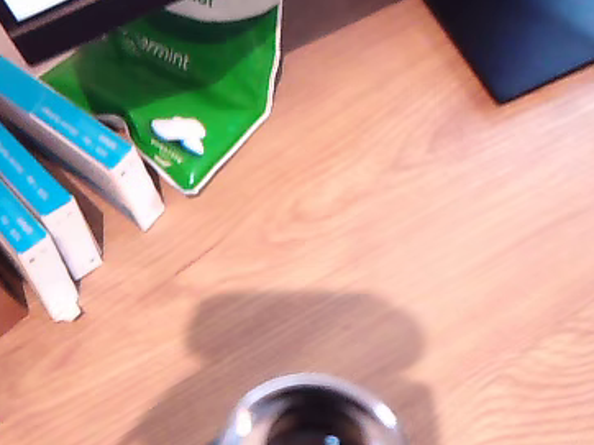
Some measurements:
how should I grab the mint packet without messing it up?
Pinch it gently by an edge, since it looks like a soft, flexible packet that could crumple or spill.

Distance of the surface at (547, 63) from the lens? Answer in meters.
approx. 0.367 metres

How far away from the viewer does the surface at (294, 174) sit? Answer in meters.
approx. 0.365 metres

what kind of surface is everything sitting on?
It's a light brown surface with a wood grain, like a desk or table.

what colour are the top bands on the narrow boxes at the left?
They're bright blue, above white lower ends.

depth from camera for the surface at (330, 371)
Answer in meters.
approx. 0.314 metres

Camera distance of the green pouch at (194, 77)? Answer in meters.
approx. 0.382 metres

